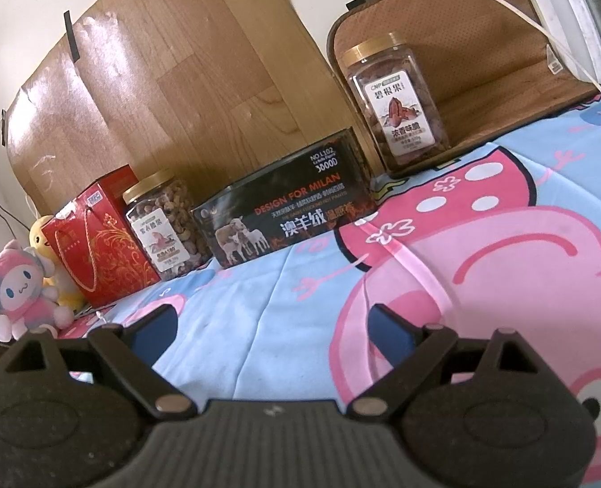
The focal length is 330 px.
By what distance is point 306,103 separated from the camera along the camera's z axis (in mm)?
475

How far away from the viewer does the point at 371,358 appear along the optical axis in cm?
15.5

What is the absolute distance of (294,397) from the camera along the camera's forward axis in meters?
0.16

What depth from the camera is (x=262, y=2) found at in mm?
402

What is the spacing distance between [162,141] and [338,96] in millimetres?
309

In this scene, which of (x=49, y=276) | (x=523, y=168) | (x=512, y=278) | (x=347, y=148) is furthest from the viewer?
(x=49, y=276)

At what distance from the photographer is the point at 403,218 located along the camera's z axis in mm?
271

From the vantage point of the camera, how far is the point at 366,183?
319 millimetres

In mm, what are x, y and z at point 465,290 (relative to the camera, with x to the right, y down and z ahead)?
(88, 25, 160)

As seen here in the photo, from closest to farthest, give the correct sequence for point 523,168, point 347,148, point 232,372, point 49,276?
point 232,372 < point 523,168 < point 347,148 < point 49,276

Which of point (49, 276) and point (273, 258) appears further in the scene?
point (49, 276)

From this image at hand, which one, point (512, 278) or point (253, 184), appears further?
point (253, 184)

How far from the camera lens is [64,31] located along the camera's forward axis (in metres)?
0.43

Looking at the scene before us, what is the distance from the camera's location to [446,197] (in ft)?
0.86

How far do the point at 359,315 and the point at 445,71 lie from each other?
40.1 cm

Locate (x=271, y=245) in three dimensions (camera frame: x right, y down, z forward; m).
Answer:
(-0.032, 0.002, 0.360)

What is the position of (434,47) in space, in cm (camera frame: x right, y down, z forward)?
(19.9, -27.8, 38.9)

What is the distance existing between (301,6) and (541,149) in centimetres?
38.6

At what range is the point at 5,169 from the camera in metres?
0.58

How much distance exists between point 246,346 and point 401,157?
11.34 inches

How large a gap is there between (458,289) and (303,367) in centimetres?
9.3

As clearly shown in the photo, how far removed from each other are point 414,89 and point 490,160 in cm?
12.3

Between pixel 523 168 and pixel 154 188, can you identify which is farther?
pixel 154 188
